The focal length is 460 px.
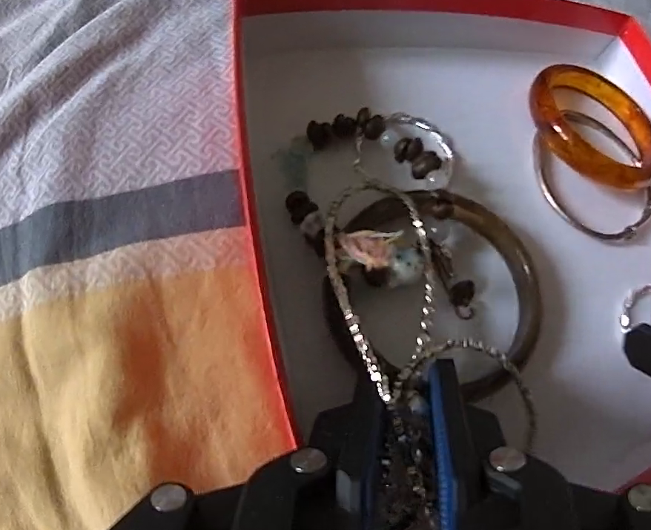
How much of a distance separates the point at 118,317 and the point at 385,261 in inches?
3.28

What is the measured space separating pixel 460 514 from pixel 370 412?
3.3 cm

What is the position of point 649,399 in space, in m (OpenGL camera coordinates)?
(0.125, -0.056, -0.141)

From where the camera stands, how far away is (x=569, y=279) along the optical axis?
0.157 meters

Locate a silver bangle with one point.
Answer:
[592, 211]

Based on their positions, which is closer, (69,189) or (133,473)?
(133,473)

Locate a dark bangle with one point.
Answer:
(525, 273)

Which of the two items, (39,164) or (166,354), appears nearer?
(166,354)

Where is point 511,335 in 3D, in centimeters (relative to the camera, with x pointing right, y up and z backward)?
(6.3, -2.5, -14.6)

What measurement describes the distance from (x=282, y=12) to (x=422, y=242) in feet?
0.346

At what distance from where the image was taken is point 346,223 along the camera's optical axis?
153mm

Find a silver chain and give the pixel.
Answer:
(355, 324)

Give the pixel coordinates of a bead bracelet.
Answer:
[405, 148]

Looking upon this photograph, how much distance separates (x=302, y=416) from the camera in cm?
12.9

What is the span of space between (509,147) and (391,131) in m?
0.052

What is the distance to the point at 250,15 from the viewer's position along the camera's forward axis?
15.7 centimetres

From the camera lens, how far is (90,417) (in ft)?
0.377

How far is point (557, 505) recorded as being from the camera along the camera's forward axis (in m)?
0.060

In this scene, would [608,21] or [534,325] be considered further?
[608,21]

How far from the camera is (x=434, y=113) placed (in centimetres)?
17.8

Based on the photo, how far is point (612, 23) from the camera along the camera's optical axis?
18.0 centimetres

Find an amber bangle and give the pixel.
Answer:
(598,132)
